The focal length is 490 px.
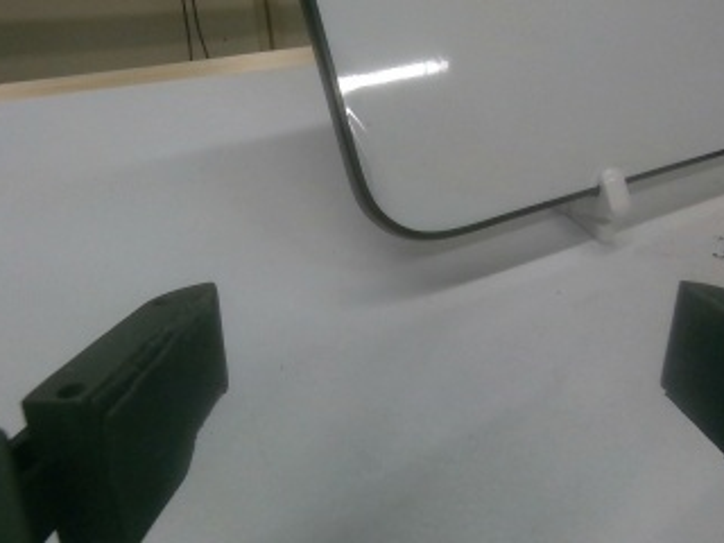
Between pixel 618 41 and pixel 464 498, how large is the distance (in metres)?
0.215

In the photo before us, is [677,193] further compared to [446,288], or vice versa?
[677,193]

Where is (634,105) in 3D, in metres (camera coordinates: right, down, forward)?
(0.131, -0.080, 0.226)

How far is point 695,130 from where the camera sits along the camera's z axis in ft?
0.779

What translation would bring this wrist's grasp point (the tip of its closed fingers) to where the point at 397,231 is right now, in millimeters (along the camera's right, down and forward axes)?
(-3, -23, 81)

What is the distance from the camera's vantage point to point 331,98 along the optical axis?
0.618 ft

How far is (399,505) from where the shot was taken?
153 mm

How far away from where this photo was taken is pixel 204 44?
1466mm

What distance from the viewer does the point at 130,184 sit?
28.2 cm

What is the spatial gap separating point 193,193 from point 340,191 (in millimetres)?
80

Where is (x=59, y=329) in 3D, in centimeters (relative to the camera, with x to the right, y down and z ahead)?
(-12.3, 2.4, 20.8)

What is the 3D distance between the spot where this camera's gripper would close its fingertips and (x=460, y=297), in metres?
0.106

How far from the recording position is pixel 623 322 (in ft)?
0.660

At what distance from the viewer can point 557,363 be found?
0.616 ft

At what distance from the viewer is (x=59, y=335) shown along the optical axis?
20.6 cm

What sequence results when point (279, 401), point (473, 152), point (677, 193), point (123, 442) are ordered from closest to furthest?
point (123, 442) < point (279, 401) < point (473, 152) < point (677, 193)

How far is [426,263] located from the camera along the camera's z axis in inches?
9.07

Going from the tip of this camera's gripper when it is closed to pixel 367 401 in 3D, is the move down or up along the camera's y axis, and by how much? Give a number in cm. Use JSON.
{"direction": "down", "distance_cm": 4.0}

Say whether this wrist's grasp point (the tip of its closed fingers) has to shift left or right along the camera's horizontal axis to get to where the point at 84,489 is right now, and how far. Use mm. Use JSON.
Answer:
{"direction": "left", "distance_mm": 52}

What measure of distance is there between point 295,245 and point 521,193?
0.357ft

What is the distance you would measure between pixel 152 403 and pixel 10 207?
0.255m

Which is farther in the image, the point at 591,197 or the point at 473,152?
the point at 591,197

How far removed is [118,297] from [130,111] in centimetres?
17.7

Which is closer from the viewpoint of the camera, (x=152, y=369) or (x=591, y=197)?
(x=152, y=369)

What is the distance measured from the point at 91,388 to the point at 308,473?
11.2 cm

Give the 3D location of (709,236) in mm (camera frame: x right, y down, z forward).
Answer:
(178, -18, 238)

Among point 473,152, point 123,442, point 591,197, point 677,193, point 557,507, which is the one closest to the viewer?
point 123,442
